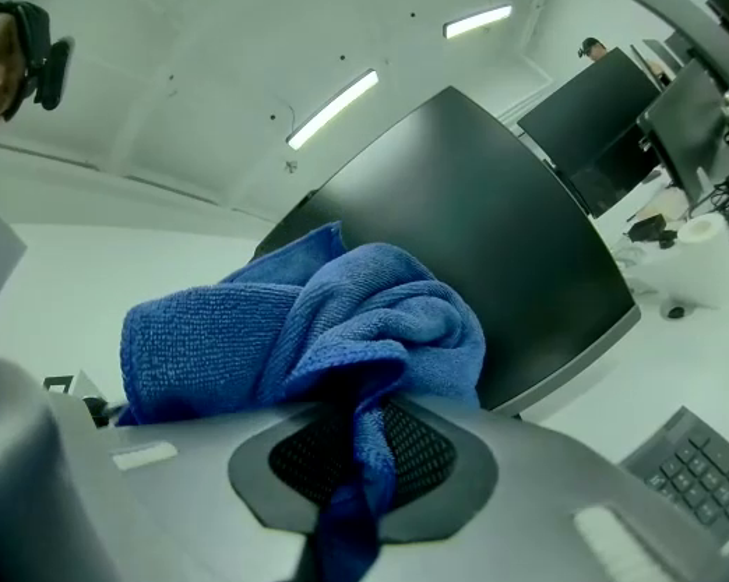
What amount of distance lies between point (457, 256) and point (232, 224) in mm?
3214

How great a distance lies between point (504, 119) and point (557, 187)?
358.1cm

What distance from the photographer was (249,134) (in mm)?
1991

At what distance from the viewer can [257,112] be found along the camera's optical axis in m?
1.792

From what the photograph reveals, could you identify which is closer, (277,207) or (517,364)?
(517,364)

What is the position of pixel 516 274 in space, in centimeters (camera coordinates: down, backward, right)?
(-1.4, -16.3, 13.5)

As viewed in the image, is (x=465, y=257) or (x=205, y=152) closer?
(x=465, y=257)

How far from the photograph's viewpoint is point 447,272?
0.616 ft

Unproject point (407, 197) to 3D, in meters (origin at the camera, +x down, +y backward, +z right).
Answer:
(-0.095, -0.200, 0.043)

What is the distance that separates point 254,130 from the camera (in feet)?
6.505

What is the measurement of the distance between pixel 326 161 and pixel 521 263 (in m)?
3.545

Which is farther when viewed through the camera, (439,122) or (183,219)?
(183,219)

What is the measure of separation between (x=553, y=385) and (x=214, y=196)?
3408 millimetres

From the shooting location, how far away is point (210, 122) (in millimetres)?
1567

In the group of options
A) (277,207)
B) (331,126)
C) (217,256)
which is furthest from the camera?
(277,207)

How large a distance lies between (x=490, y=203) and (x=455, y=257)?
62 millimetres

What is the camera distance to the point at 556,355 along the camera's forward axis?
148 millimetres

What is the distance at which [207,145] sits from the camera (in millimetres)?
1782

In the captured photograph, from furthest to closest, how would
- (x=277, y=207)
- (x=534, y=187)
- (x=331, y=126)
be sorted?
(x=277, y=207)
(x=331, y=126)
(x=534, y=187)

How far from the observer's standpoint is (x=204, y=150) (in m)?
1.804

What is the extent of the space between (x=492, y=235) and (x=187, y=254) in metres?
2.136

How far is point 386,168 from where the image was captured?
0.679 ft

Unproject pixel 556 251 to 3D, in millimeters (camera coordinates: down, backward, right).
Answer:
(-34, -147, 172)
